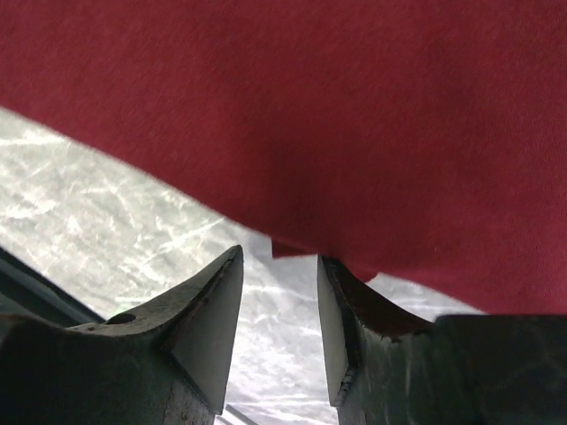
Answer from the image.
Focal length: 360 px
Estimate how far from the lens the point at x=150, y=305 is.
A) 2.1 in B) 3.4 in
B) 3.4 in
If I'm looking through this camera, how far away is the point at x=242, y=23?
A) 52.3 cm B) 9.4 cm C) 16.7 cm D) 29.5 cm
B) 9.4 cm
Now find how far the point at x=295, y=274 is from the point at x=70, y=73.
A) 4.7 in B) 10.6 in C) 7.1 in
A) 4.7 in
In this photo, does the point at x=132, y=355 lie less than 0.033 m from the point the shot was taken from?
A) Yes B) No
B) No
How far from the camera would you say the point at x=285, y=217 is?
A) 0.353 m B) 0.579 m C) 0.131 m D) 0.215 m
C) 0.131 m
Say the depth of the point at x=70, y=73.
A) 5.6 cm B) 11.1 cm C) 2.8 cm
B) 11.1 cm
